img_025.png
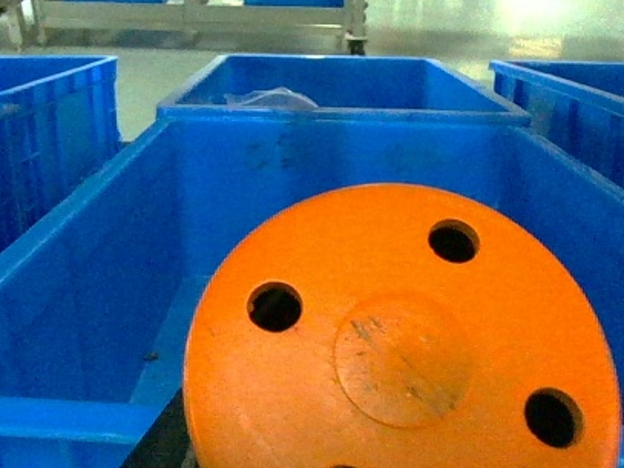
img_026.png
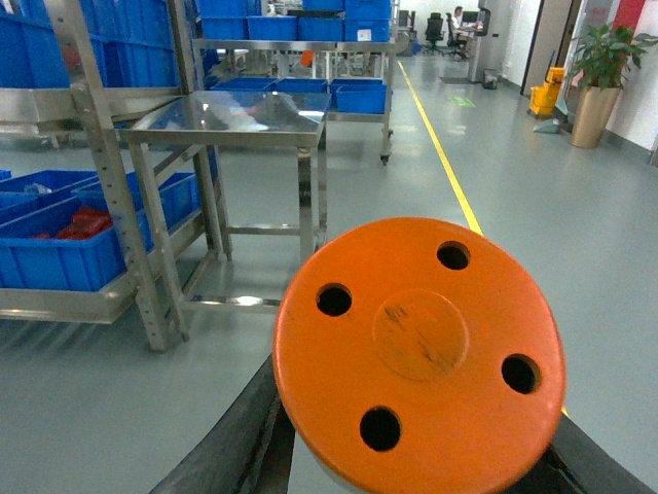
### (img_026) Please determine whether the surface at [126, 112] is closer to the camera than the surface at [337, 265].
no

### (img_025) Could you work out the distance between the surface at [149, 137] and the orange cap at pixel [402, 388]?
17.2 inches

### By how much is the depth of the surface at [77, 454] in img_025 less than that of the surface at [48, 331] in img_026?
55.2 inches

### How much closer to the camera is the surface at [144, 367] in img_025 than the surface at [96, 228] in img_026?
38.6 inches

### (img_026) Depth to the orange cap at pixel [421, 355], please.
2.5 inches

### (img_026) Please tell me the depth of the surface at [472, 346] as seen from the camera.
2.5 inches

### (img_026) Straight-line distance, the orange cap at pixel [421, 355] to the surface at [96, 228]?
63.3 inches

